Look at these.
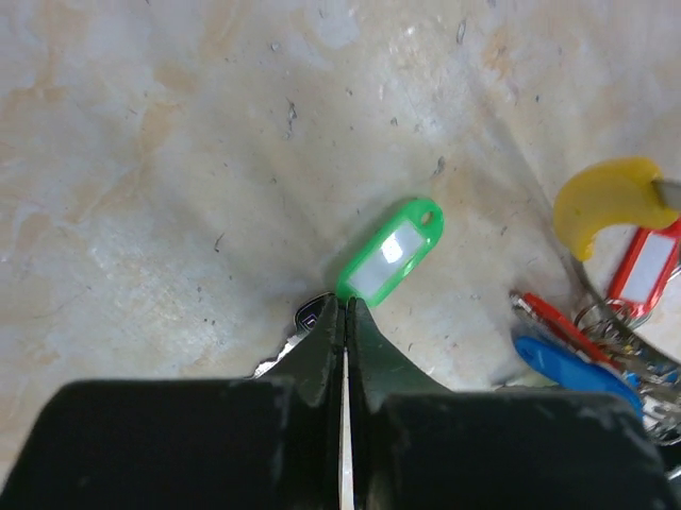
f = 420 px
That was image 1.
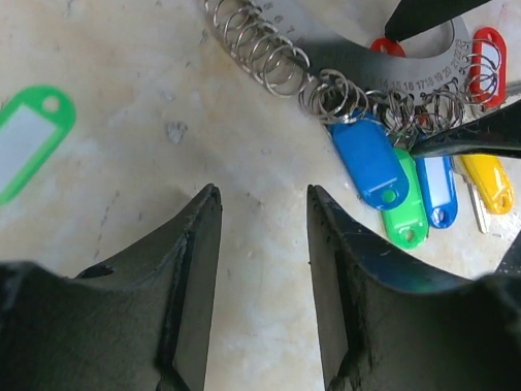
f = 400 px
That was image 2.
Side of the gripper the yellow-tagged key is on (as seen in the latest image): right
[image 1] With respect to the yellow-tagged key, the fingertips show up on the left side of the frame.
